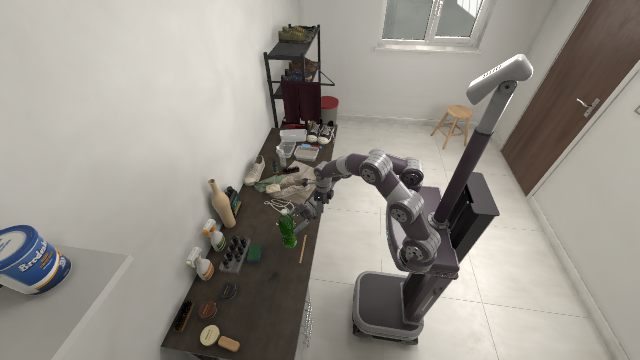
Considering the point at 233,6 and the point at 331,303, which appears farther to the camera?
the point at 331,303

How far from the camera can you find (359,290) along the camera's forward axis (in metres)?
1.797

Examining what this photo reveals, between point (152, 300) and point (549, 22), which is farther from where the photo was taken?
point (549, 22)

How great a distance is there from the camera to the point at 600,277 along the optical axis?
72.42 inches

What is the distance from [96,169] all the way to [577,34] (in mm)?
3500

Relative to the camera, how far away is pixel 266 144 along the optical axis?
7.171 ft

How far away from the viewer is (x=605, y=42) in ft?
6.477

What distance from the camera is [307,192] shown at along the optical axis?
5.839ft

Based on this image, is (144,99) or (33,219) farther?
(144,99)

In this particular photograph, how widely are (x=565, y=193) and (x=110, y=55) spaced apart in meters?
3.139

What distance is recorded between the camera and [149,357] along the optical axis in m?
1.080

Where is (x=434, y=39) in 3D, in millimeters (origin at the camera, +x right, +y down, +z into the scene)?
(1335, -1639, 2991)

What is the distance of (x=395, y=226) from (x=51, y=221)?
111.0 cm

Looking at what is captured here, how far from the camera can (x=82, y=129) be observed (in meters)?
0.729

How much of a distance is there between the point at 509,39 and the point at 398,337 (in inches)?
127.36

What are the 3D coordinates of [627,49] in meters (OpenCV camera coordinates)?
(2.164, -0.918, 1.805)

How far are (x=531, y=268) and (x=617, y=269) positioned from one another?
49.7 cm

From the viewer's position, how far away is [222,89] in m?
1.455

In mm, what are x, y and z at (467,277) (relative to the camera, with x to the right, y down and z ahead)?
(1207, 798, 2099)

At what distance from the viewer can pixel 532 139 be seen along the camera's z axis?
2.681 m

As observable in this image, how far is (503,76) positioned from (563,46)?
2692 millimetres

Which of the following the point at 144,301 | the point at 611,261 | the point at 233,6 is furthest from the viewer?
the point at 611,261

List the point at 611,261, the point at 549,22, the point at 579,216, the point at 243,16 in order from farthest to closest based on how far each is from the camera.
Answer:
the point at 549,22 → the point at 579,216 → the point at 611,261 → the point at 243,16
